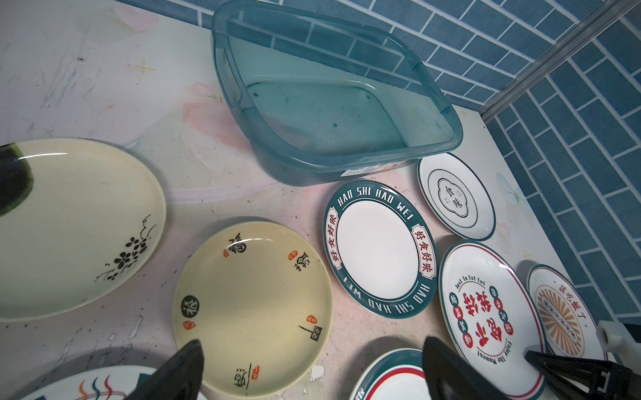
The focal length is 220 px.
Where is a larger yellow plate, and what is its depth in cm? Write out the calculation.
Location: (75, 224)
Edge pixels: (83, 139), (83, 306)
Size in the image = 306 - 139 = 167 px
Actual size ~ 14.7 cm
Distance = focal length * actual size / size in the image = 220 * 14.7 / 167 = 19.4 cm
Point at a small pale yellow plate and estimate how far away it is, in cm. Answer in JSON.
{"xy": [253, 304], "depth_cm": 22.7}
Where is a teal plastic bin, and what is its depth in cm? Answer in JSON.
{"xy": [242, 104], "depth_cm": 21.6}
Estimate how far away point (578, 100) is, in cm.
52.1
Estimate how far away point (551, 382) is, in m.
0.30
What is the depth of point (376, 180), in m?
0.37
